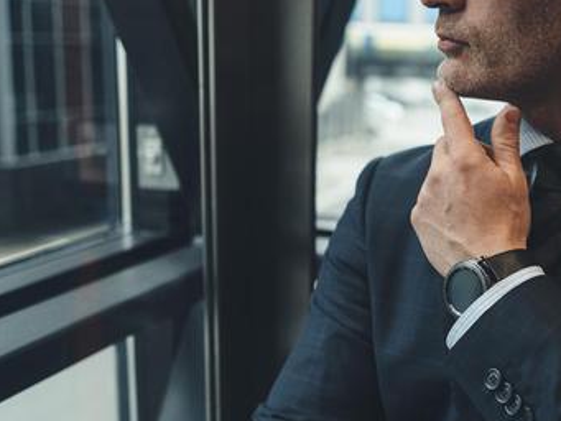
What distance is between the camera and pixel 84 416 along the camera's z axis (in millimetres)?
1986

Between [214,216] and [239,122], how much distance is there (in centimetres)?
20

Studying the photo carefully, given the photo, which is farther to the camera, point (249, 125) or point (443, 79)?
point (249, 125)

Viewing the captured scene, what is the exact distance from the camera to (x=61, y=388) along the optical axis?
1847mm

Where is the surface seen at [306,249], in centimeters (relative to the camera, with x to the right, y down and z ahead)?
(6, 8, 174)

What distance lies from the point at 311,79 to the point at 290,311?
51 centimetres

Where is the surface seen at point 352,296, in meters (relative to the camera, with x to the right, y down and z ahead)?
(0.10, 0.11, 1.06)

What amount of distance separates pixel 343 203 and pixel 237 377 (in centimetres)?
46

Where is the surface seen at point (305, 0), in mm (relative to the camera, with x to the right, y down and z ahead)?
(51, -427, 1623)

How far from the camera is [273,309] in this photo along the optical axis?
1.78 metres

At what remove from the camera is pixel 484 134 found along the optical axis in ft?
3.46

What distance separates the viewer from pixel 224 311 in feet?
5.60

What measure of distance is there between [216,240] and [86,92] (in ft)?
1.80

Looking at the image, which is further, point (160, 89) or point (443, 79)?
point (160, 89)

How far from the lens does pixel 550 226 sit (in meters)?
0.92

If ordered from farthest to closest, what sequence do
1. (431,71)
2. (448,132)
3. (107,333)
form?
(431,71) > (107,333) > (448,132)

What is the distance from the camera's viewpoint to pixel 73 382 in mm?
1880

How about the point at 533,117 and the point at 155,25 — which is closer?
the point at 533,117

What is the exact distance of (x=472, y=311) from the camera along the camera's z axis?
794 mm

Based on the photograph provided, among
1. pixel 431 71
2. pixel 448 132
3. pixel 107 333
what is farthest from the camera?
pixel 431 71

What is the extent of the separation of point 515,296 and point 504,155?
0.19 meters

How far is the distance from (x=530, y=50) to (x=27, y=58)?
4.11 feet

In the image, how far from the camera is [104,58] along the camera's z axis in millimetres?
1929
